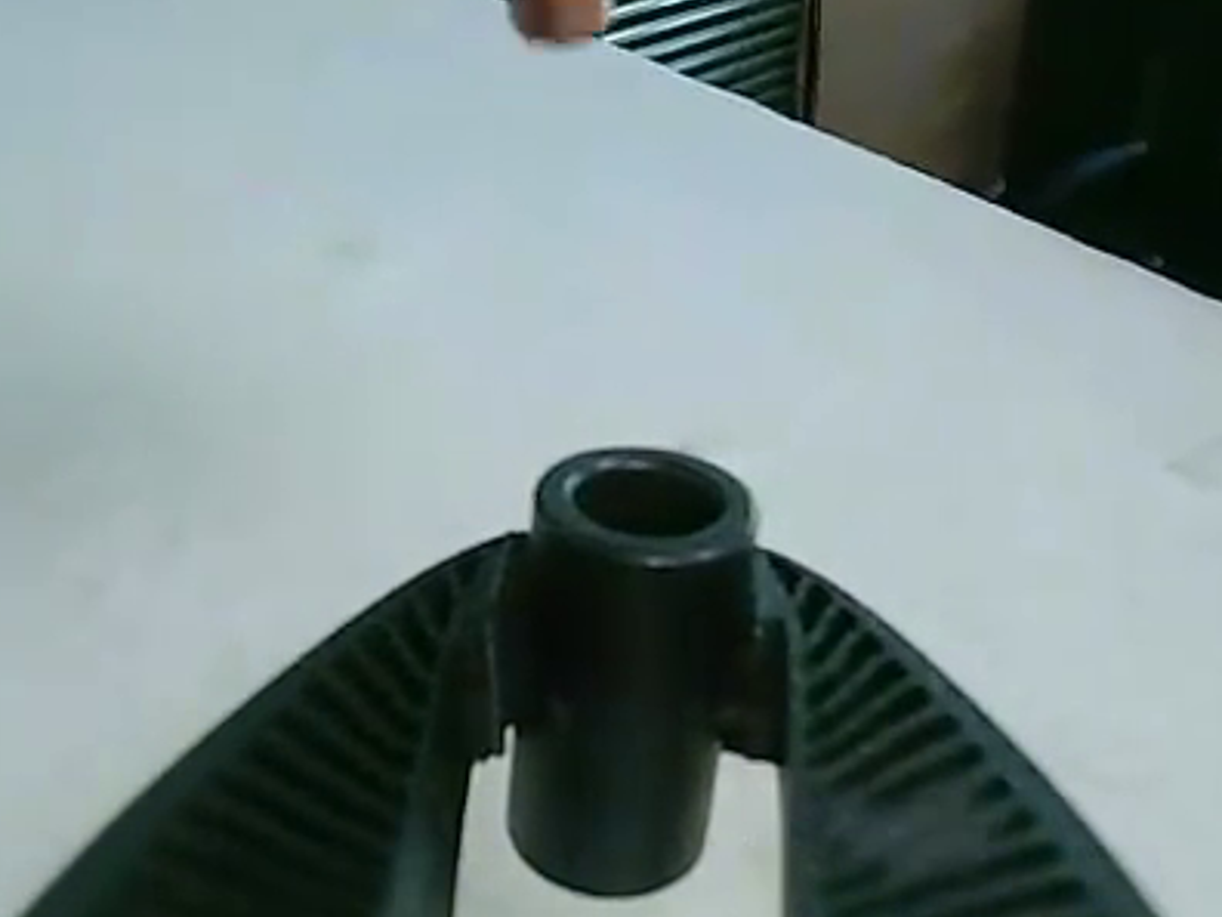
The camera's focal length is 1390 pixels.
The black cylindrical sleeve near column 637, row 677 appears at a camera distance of 12.0cm.
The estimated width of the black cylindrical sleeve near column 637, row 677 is 1.9cm.
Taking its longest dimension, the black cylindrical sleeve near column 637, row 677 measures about 4.2cm.
